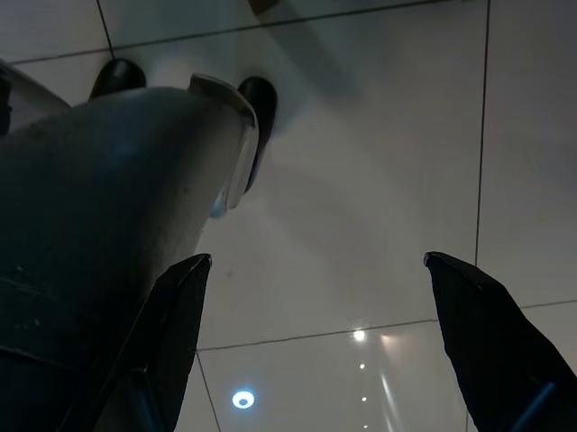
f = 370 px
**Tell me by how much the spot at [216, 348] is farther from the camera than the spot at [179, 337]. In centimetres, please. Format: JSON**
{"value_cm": 69}

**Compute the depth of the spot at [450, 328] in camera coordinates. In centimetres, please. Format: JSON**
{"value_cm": 10}

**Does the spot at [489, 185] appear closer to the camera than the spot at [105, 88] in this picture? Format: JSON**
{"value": false}

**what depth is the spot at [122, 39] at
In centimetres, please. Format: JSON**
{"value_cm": 55}

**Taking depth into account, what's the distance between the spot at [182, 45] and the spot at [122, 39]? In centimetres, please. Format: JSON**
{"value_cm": 9}

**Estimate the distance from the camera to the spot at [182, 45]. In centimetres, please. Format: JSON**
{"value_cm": 55}

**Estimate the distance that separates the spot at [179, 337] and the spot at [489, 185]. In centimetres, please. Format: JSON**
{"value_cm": 67}

